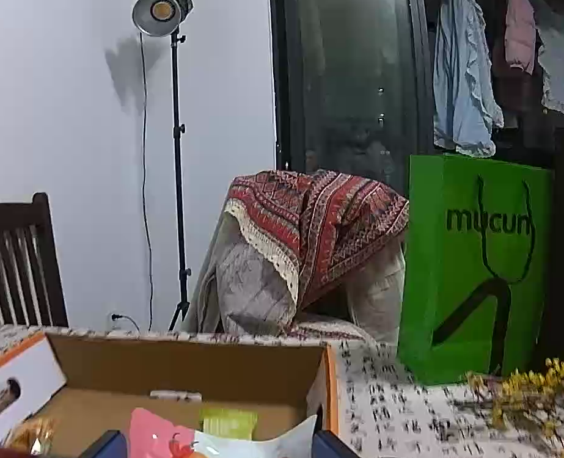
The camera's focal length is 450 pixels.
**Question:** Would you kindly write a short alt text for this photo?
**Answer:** An open cardboard box holding small packets sits on a patterned tablecloth beside a shopping bag and yellow flowers, with a lamp on a stand behind.

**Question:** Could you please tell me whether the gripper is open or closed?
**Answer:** It looks open.

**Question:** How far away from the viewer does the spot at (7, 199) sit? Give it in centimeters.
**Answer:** It's 104.3 cm away.

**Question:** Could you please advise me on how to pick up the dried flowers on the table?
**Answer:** Grip them gently by the stems so the delicate blooms don't get crushed.

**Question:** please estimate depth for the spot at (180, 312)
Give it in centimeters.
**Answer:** The camera is 180.4 cm from the spot at (180, 312).

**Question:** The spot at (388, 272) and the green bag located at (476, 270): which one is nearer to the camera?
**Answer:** The green bag located at (476, 270) is in front.

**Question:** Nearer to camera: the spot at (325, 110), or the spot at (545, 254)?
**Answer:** The spot at (545, 254) is closer to the camera.

